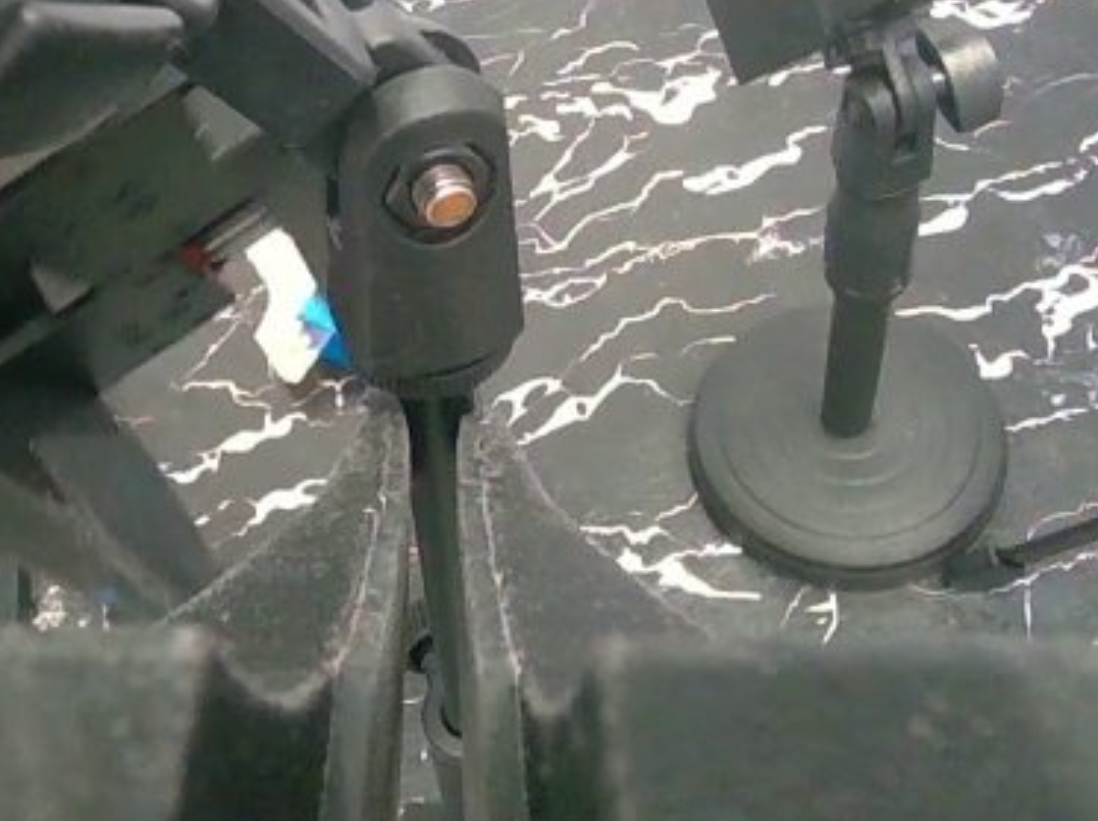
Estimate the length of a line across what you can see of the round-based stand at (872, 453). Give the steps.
Physical size ≈ 10.7 cm
Opposite edges: (689, 431), (1005, 469)
Size in the image = √((1005 - 689)² + (469 - 431)²) = 318 px
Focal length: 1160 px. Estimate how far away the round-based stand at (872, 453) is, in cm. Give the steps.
Depth = focal length · physical size / size in the image = 1160 · 10.7 / 318 = 39.0 cm
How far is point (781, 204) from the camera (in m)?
0.490
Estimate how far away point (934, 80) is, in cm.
27.6
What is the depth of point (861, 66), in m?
0.279
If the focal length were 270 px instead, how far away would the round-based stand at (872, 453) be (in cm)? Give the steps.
Depth = focal length · physical size / size in the image = 270 · 10.7 / 318 = 9.1 cm
